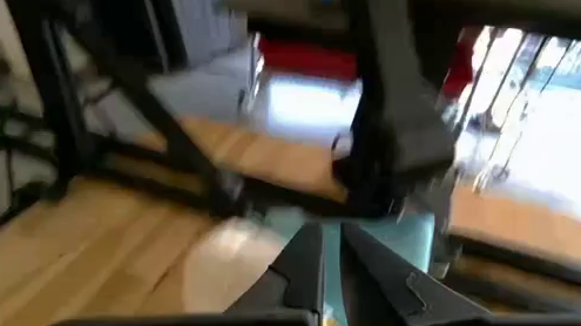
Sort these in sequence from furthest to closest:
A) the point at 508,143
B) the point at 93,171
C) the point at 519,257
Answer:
the point at 508,143
the point at 93,171
the point at 519,257

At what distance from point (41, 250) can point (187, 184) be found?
16.0 cm

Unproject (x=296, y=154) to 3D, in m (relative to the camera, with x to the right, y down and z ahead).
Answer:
(0.009, -0.012, 0.545)

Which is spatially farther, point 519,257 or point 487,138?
point 487,138

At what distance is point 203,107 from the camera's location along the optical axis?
83.29 inches

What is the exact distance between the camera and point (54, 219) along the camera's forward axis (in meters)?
0.41

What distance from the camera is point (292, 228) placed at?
353 mm

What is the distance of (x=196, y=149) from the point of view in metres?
0.40

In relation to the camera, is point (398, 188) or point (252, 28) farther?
point (252, 28)

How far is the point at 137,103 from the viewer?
377 mm

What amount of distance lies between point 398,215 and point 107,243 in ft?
0.96

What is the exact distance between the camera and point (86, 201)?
1.446ft

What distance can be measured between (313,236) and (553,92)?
128.78 inches

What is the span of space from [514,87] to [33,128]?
8.732 ft

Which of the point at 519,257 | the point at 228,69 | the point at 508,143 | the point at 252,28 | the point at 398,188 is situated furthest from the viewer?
the point at 228,69

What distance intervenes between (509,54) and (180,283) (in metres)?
2.53

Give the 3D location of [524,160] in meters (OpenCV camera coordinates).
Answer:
(1.270, -0.016, 1.998)

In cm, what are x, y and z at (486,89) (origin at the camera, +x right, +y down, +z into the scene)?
(126.3, -47.2, 239.0)

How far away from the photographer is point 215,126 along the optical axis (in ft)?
1.96

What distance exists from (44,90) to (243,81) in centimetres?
207.0

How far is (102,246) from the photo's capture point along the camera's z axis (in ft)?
1.27

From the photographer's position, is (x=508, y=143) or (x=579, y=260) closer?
(x=579, y=260)

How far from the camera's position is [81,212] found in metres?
0.42
